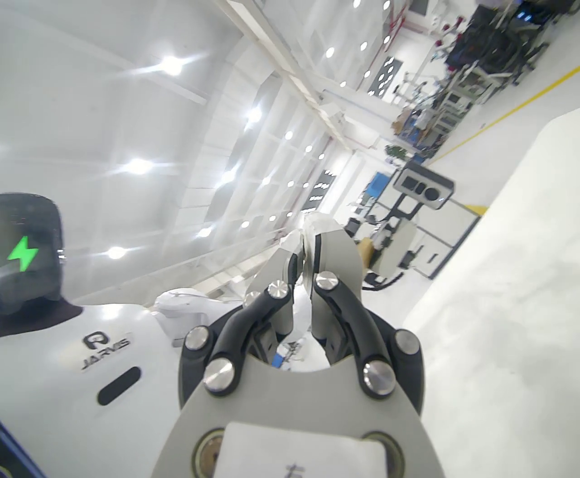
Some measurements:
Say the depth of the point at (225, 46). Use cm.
332.2cm, roughly.
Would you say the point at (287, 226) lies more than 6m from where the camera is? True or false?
true
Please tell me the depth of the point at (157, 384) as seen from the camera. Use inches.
That's 13.8in.
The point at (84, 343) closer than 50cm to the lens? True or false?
true
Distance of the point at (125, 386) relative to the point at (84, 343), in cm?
That's roughly 9.3cm.
